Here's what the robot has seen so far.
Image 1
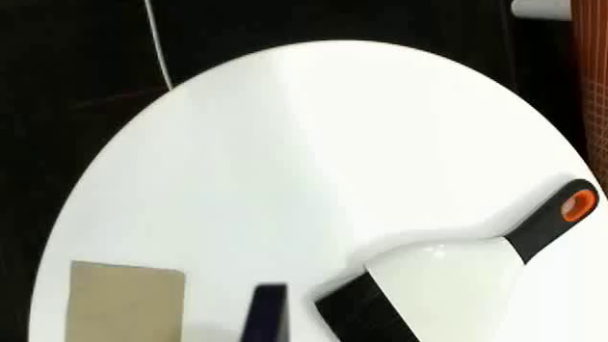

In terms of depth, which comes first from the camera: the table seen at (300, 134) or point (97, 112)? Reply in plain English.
I'd say the table seen at (300, 134).
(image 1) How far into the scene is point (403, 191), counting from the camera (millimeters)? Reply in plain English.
679mm from the camera.
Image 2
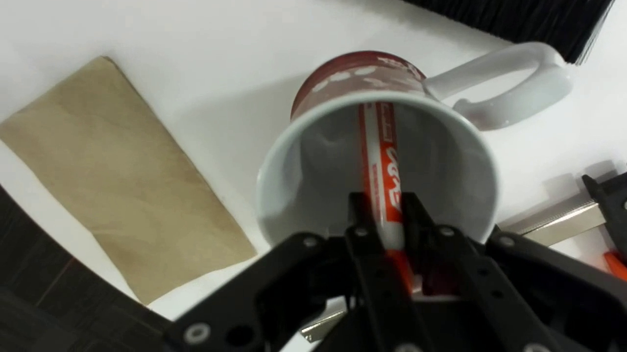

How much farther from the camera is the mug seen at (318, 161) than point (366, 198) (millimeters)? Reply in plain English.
Approximately 52mm.
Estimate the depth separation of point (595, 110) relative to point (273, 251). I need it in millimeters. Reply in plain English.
92mm more distance.
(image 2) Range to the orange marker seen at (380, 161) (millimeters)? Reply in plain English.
156mm, roughly.
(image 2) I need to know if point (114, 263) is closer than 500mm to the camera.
Yes.
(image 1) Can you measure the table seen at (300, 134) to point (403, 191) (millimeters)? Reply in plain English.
About 113mm, straight-line.
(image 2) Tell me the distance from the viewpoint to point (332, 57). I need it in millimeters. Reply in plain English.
Somewhere near 198mm.
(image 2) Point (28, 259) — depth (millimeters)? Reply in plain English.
Close to 1219mm.
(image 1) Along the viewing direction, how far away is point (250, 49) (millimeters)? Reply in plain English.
Approximately 1334mm.
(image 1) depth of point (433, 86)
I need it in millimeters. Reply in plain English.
Looks like 671mm.
